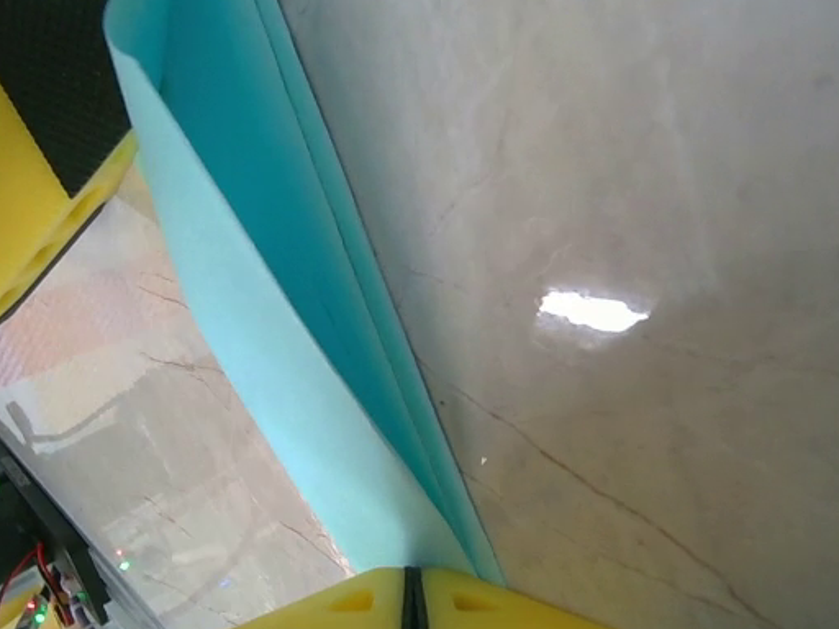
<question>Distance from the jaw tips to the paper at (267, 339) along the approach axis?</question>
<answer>12 millimetres</answer>
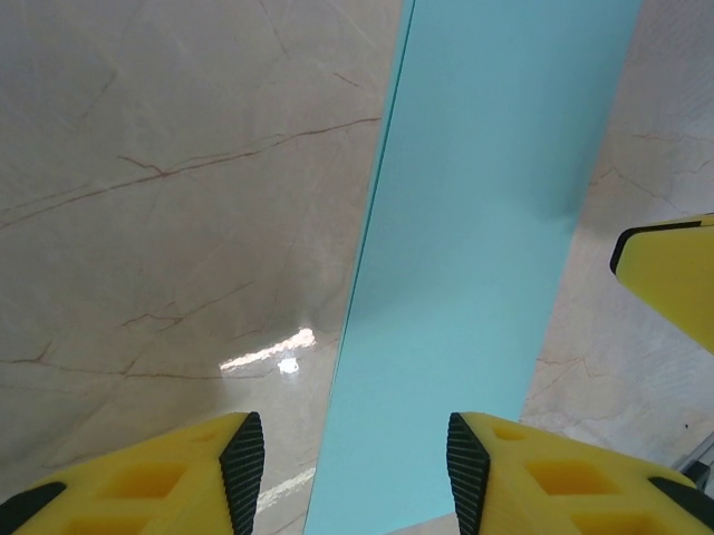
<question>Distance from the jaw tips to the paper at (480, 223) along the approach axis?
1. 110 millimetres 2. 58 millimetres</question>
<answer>2</answer>
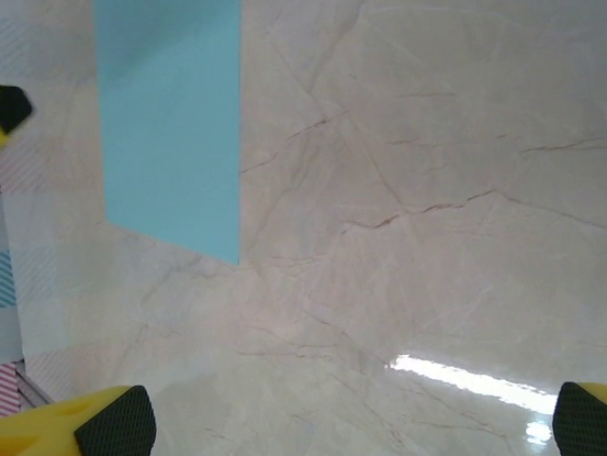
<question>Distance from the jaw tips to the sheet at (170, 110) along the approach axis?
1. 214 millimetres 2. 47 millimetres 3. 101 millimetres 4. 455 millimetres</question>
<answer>1</answer>
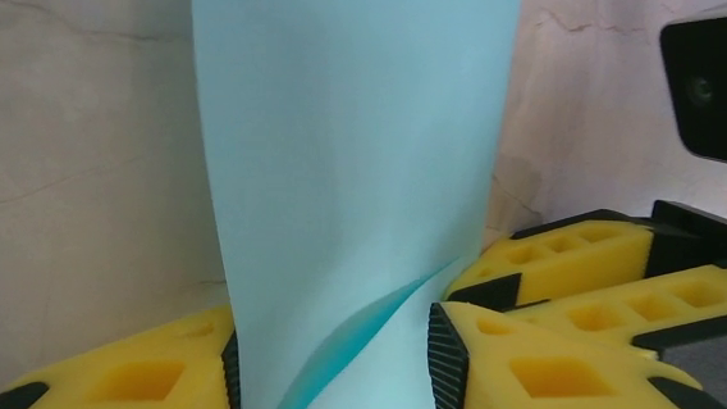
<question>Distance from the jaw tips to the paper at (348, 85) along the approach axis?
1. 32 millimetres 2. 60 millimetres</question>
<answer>1</answer>
